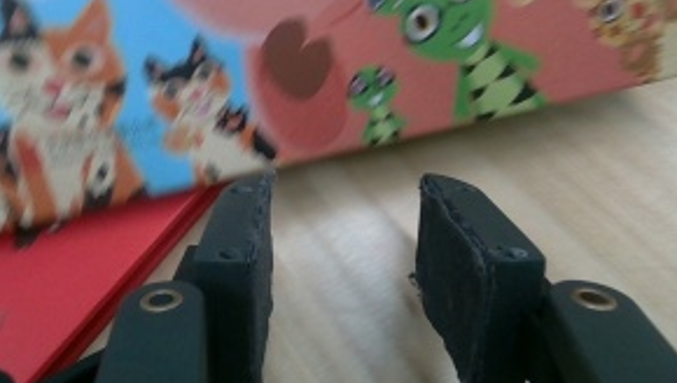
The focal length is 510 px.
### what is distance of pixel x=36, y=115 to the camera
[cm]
About 9.9 centimetres.

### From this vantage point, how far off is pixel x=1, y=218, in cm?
About 10.2 centimetres.

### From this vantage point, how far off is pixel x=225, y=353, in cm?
About 7.1 centimetres.

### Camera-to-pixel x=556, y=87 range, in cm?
About 12.2 centimetres.

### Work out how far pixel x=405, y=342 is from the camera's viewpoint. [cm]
About 10.7 centimetres.

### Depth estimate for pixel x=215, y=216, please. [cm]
About 7.9 centimetres.

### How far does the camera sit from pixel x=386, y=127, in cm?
About 11.7 centimetres.

